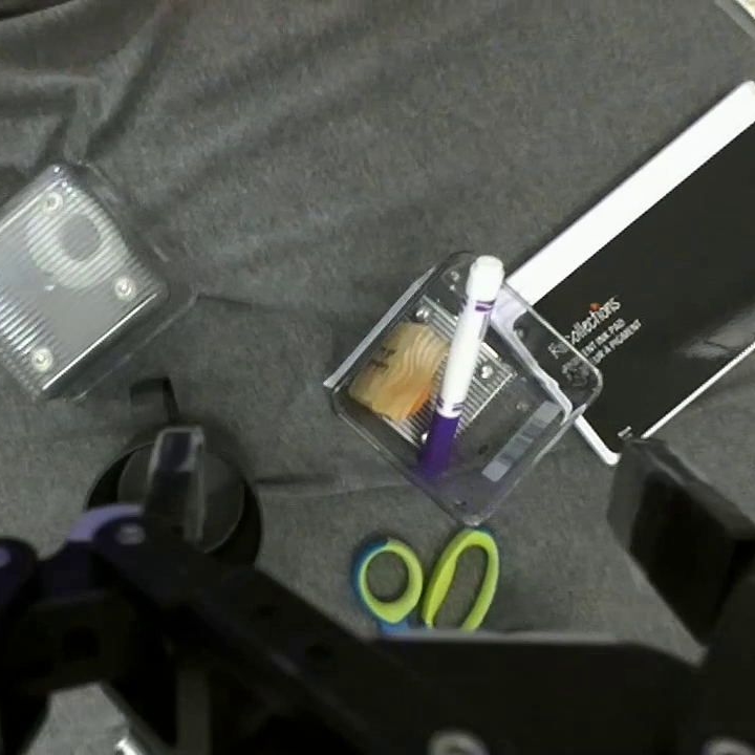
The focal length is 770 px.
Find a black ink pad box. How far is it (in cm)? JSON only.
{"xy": [700, 284], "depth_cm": 44.5}
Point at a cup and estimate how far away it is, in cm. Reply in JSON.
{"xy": [243, 531], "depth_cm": 41.6}
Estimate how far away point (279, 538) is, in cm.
46.0
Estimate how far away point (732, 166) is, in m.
0.44
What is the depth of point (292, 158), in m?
0.44
